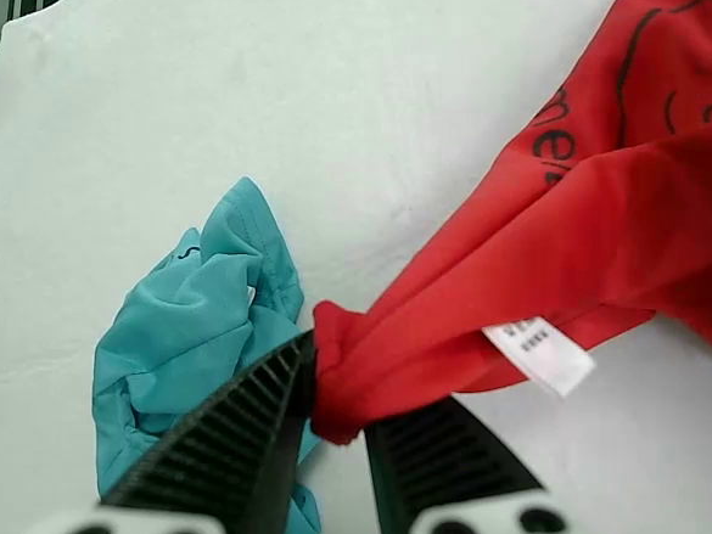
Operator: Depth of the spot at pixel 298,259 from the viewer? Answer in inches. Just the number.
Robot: 12
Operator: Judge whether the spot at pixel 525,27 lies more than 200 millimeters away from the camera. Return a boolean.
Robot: True
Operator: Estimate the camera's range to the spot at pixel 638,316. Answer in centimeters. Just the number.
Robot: 20
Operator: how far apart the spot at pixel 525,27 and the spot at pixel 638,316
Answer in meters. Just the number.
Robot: 0.15
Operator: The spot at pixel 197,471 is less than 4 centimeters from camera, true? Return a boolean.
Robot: False
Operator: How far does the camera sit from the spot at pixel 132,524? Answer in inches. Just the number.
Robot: 3
